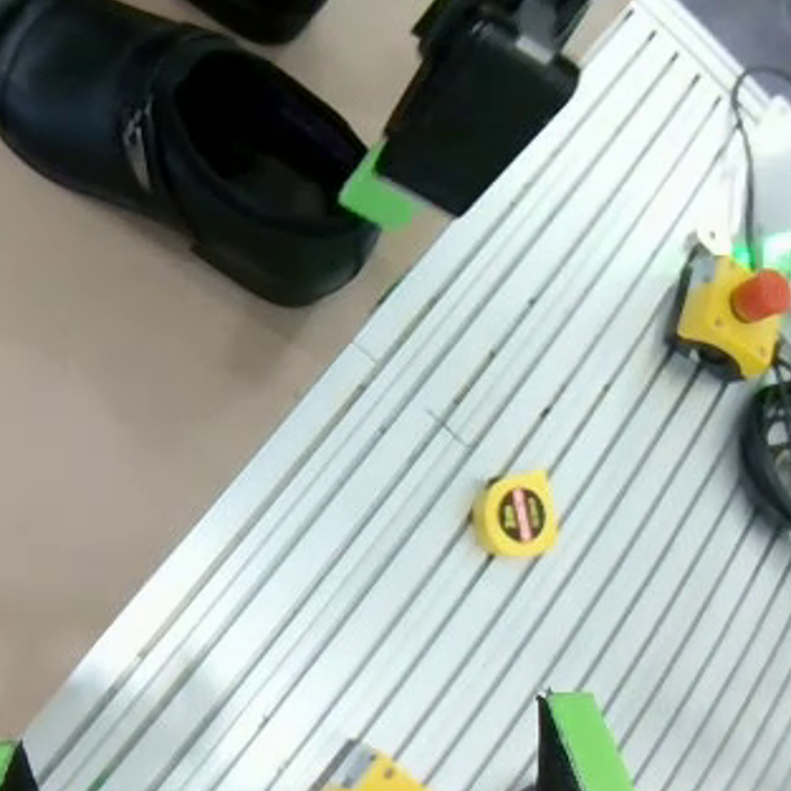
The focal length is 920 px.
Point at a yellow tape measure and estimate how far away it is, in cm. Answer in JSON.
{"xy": [516, 516], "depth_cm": 63.8}
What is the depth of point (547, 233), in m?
0.695
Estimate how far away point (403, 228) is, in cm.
51.1
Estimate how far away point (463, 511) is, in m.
0.651
